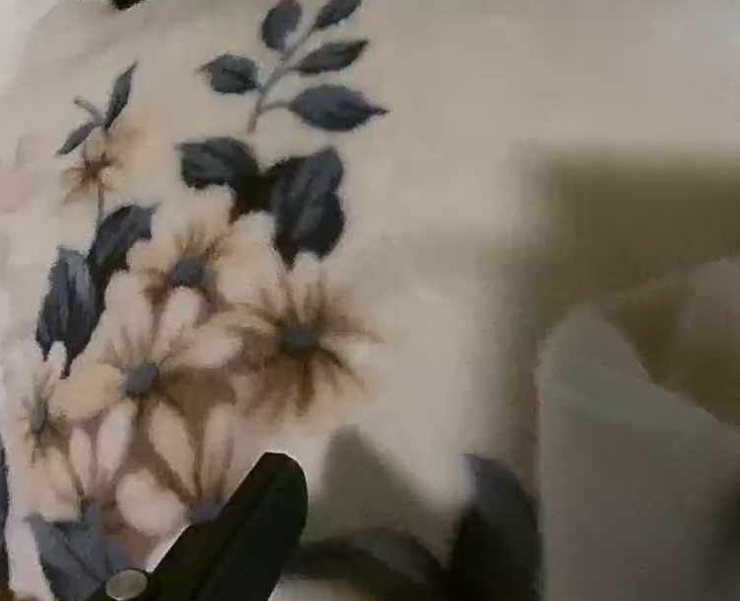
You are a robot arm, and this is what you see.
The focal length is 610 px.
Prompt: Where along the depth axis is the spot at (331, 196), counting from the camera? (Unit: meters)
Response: 0.15m.

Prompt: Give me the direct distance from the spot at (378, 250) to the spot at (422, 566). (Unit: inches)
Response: 3in.

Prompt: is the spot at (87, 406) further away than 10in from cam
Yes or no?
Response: No.

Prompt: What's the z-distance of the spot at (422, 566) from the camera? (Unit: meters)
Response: 0.13m.

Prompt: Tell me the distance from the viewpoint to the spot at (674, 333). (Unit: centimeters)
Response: 12cm.

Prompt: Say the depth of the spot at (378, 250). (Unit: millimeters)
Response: 147mm.

